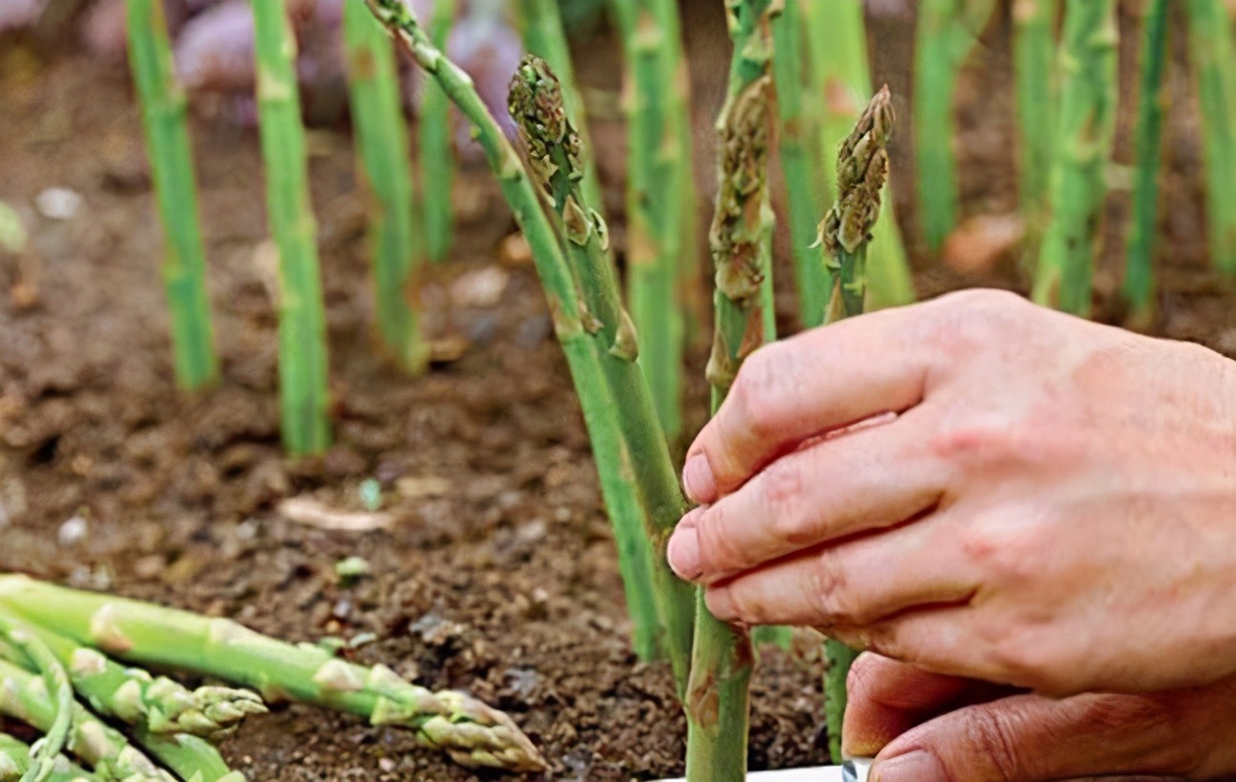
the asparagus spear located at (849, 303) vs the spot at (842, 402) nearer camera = spot at (842, 402)
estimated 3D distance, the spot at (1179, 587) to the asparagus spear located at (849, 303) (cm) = 13.1
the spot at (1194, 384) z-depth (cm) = 56.6
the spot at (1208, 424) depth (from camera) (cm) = 56.0
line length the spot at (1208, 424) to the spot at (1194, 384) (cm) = 1.2
